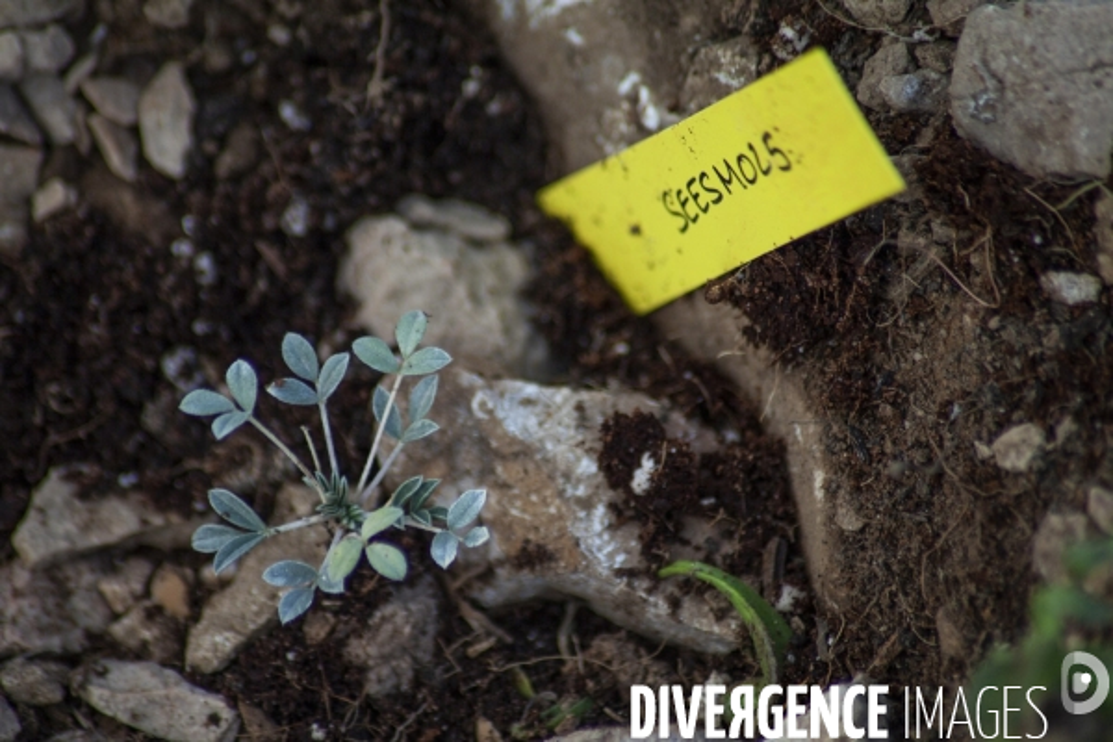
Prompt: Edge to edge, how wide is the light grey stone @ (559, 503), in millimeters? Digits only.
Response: 51

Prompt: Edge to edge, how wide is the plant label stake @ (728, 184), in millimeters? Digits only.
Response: 29

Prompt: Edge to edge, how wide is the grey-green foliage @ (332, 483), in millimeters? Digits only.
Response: 58

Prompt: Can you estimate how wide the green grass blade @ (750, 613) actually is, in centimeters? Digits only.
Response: 0.5

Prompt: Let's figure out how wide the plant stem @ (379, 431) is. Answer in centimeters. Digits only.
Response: 0.1

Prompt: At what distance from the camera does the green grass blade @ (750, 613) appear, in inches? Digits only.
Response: 9.1

